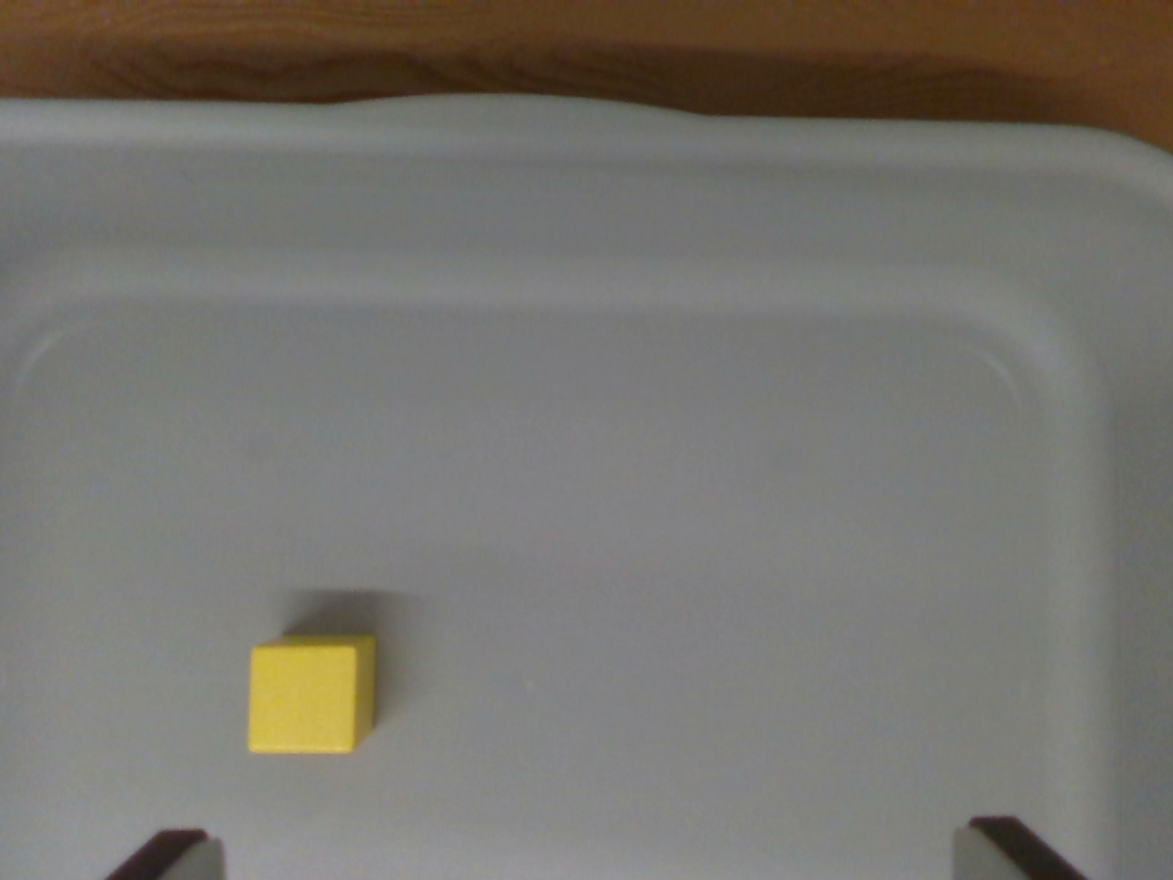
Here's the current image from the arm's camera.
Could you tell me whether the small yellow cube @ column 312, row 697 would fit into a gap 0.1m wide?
yes
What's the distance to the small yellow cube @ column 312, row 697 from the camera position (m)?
0.461m
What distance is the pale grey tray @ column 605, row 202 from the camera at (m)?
0.514m
